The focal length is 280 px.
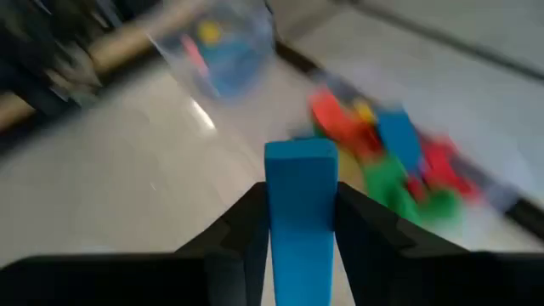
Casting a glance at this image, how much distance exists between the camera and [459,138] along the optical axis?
308 millimetres

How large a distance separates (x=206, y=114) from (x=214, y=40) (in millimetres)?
177

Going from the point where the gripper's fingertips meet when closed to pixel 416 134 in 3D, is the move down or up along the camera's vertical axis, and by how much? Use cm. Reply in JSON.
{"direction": "up", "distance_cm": 3.5}

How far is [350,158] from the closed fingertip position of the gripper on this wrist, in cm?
18.5

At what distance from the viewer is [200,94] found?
452mm

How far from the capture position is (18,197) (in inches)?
16.42

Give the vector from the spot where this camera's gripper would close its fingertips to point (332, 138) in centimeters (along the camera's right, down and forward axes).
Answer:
(5.6, -3.4, 18.7)

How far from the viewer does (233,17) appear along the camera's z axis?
1.664 feet

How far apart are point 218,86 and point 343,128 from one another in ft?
0.73

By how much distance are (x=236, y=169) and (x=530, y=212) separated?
0.30 m

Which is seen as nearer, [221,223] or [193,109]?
[221,223]

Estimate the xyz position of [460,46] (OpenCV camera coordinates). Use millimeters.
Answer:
(268, -151, 388)

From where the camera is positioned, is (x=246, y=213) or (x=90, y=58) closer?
(x=246, y=213)

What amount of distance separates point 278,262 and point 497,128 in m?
0.33

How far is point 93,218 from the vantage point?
36.5cm

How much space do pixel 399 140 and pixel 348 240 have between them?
0.19 m

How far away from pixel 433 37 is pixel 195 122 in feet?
1.23

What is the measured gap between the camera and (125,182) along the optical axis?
387 mm

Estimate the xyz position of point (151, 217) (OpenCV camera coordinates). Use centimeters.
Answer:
(-14.9, 8.0, 34.6)

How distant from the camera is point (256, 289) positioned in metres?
0.08

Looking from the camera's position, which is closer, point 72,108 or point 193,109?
point 193,109

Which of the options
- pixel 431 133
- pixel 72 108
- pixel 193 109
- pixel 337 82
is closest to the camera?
pixel 431 133

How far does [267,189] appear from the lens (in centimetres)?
9.4

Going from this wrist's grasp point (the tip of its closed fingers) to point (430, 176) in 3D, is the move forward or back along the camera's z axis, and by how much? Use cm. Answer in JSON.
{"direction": "forward", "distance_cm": 13.2}

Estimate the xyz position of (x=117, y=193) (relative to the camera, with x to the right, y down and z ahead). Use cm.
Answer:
(-21.0, 5.5, 37.8)

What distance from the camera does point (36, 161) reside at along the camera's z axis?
17.82 inches

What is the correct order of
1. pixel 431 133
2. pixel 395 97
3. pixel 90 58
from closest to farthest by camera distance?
pixel 431 133 → pixel 395 97 → pixel 90 58
